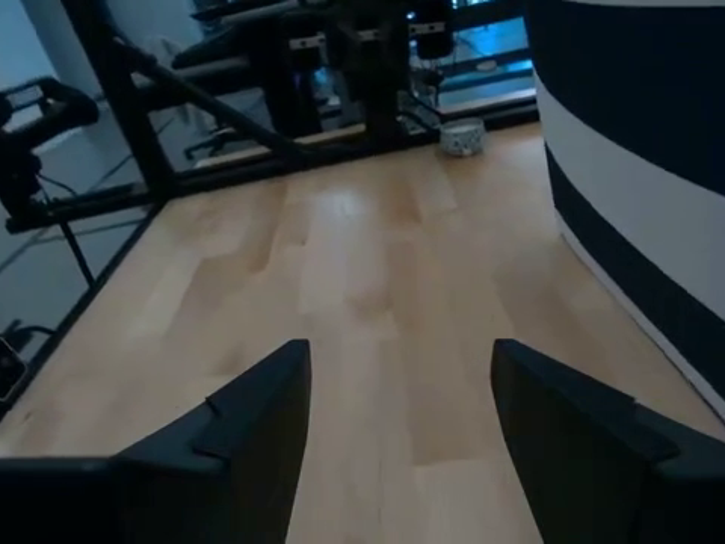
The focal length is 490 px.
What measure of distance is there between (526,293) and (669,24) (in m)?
0.25

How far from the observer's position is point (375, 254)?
50.1 cm

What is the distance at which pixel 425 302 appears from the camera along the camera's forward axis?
41.5 cm

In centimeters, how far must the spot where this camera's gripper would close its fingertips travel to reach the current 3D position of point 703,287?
19.4

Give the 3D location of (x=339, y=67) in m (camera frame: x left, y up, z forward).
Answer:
(0.026, 0.222, 0.532)

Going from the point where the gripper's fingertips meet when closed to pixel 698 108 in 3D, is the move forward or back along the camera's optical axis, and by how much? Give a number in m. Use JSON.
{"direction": "forward", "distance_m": 0.071}

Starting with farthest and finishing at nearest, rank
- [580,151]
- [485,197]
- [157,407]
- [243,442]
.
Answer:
1. [485,197]
2. [157,407]
3. [580,151]
4. [243,442]

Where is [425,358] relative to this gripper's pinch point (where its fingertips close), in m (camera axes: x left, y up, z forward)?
(-0.037, -0.044, 0.249)

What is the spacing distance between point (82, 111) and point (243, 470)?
0.92 meters

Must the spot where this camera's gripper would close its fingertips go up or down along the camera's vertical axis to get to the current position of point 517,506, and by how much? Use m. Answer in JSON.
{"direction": "down", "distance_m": 0.102}

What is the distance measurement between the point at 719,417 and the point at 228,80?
1.07 meters

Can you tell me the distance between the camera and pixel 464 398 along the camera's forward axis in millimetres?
321

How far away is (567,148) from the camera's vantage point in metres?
0.34

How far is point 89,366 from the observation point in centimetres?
43.4

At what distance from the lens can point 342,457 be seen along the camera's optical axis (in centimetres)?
30.1

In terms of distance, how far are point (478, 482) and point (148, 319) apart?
354 mm

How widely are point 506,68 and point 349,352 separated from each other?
8.854 feet

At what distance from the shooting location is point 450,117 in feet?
2.52

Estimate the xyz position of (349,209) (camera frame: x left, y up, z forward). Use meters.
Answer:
(0.016, 0.077, 0.608)

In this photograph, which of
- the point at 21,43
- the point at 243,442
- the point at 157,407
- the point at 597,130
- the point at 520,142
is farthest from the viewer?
the point at 21,43

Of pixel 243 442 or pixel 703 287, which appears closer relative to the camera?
pixel 243 442

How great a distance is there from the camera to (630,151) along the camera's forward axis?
0.802 feet

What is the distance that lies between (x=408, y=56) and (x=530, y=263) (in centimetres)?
26.3

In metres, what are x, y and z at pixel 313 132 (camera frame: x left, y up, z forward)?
(0.110, 0.313, 1.101)

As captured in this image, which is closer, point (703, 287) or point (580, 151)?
point (703, 287)

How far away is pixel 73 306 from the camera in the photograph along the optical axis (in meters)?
0.54

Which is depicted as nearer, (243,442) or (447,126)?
(243,442)
